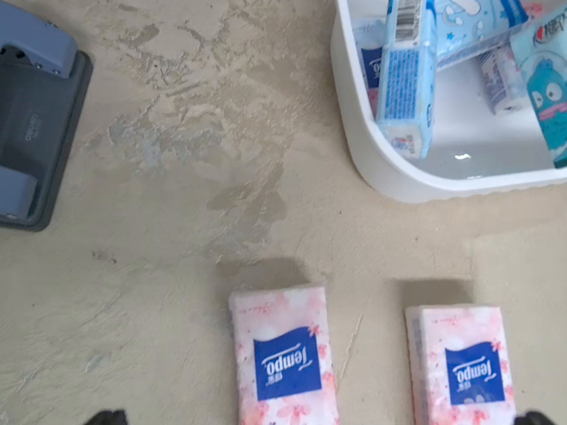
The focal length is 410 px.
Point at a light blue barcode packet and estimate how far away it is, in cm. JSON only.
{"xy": [404, 118], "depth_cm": 20.2}
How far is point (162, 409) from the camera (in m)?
0.210
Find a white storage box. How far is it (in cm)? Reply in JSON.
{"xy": [488, 153], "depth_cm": 29.1}
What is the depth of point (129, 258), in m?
0.227
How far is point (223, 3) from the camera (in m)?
0.286
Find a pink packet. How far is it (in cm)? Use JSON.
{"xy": [288, 399], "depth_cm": 19.6}
